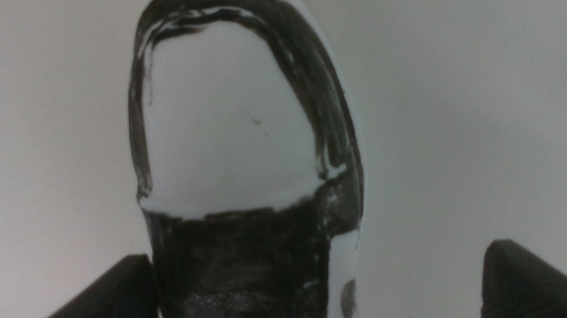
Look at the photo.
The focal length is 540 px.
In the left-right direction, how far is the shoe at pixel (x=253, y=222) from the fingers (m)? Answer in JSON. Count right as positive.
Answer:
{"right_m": -0.015}
